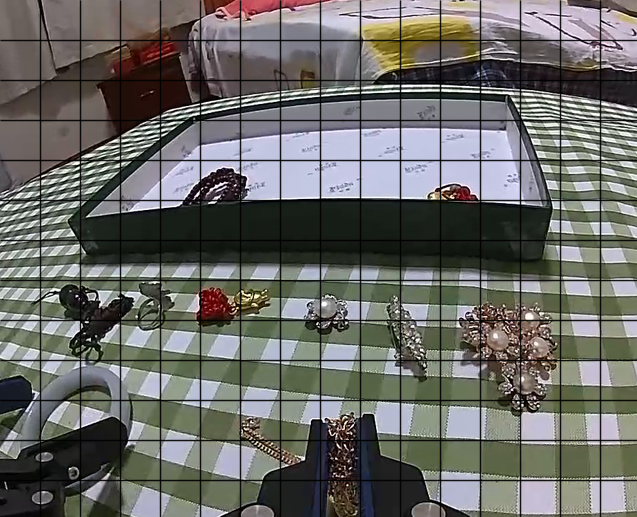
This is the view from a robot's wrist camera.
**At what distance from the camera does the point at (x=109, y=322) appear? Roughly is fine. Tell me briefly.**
Roughly 236 mm.

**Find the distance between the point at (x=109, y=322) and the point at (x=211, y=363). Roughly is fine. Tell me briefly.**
approx 86 mm

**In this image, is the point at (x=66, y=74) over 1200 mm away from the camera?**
yes

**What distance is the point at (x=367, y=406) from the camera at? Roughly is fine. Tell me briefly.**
Close to 164 mm.

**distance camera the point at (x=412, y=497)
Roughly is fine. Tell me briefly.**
80 mm or so.

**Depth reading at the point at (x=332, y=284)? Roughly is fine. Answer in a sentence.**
The depth is 229 mm.

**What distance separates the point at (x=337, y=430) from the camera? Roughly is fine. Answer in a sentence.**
The camera is 126 mm from the point at (x=337, y=430).

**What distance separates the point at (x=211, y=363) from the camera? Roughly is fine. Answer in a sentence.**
That's 198 mm.

